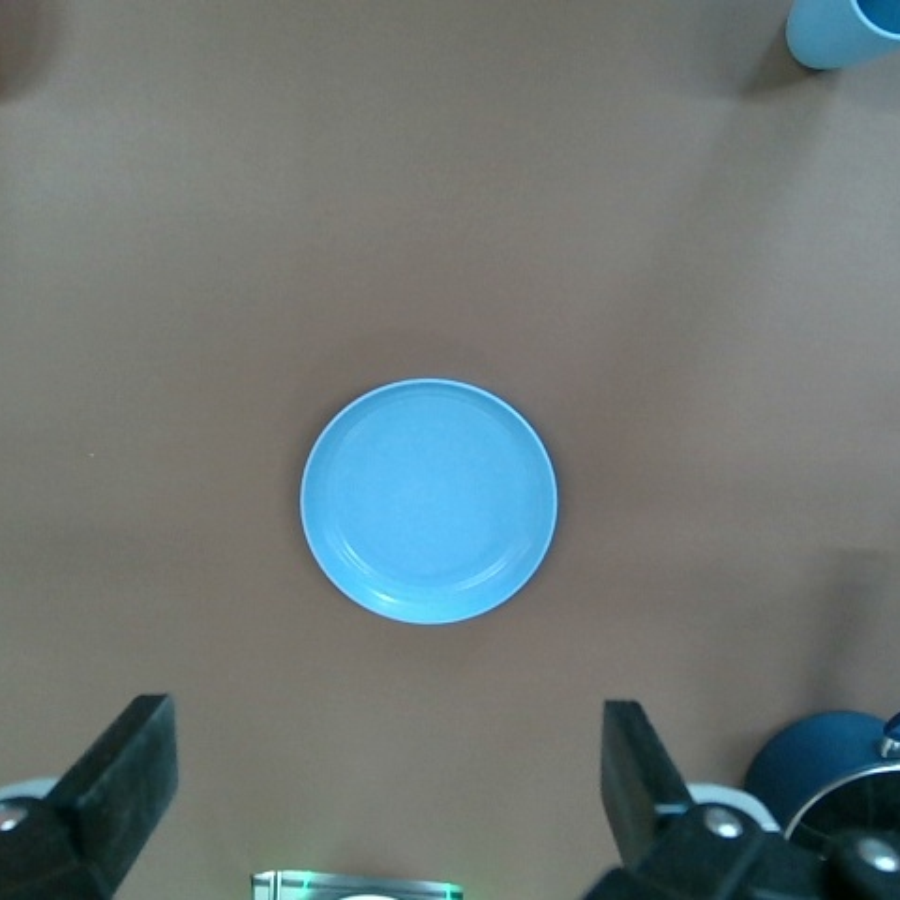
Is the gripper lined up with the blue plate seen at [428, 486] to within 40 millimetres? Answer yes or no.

Yes

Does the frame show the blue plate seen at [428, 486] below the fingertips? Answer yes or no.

No.

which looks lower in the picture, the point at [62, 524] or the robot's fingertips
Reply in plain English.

In the picture, the robot's fingertips appear lower than the point at [62, 524].

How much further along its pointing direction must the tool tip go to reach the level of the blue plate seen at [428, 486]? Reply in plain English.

Around 416 millimetres forward.

